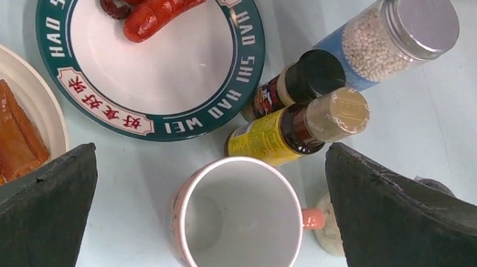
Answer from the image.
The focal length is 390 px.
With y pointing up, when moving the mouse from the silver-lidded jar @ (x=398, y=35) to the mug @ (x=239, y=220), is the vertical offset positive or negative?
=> negative
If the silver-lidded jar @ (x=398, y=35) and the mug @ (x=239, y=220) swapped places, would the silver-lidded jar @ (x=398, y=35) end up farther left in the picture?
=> yes
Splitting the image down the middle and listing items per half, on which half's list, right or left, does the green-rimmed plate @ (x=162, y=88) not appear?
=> right
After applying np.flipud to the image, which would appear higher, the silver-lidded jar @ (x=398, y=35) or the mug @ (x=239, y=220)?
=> the mug
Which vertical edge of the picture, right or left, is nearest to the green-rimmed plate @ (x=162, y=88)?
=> left
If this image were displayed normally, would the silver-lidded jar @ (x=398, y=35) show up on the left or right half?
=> right
